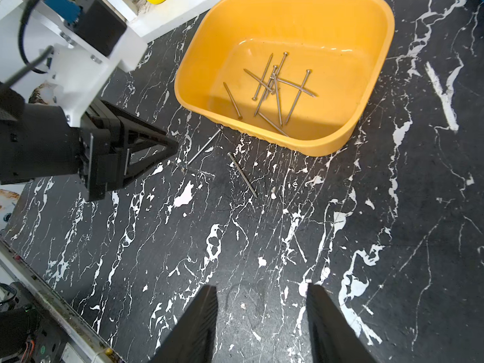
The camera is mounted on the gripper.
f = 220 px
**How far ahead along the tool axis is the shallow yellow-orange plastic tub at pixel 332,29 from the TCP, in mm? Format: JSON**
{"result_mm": 249}

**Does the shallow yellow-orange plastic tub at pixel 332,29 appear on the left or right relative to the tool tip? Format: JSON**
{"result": "right"}

